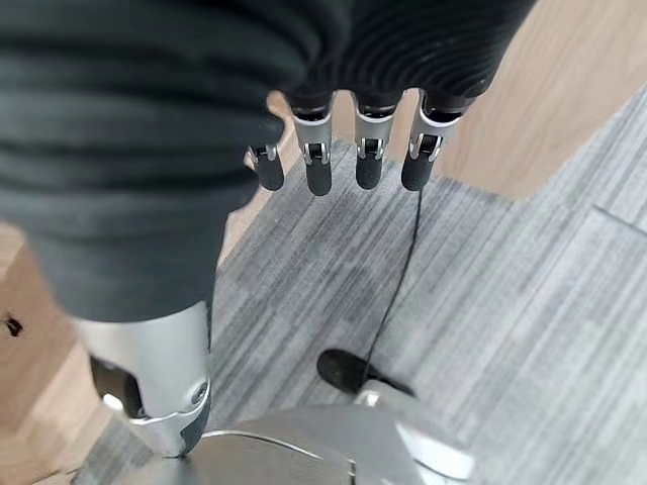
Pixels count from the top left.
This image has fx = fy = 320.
Q1. camera to the point at x=518, y=112 distance pls
Answer in millimeters.
A1. 364 mm.

Q2. delta depth the point at x=249, y=413 vs the point at x=186, y=292 in millimeters?
A2. 524 mm.

Q3. Tell which is farther away: the point at x=230, y=345 or the point at x=354, y=432.
A3. The point at x=230, y=345.

Q4. The point at x=392, y=226 is how far from the camera in millimeters?
A4. 593 mm.

